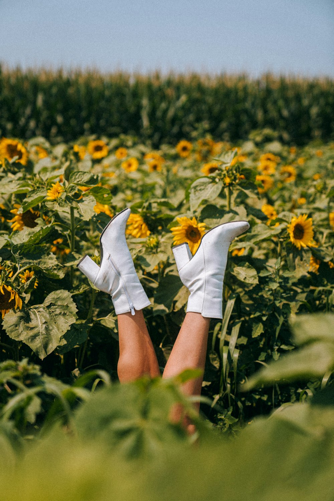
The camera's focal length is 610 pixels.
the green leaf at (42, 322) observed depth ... 1.67 meters
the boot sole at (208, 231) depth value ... 1.88 meters
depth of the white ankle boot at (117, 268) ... 1.84 meters
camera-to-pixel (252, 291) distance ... 1.93 meters
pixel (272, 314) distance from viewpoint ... 1.91 meters
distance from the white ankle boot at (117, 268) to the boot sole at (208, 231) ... 0.31 meters
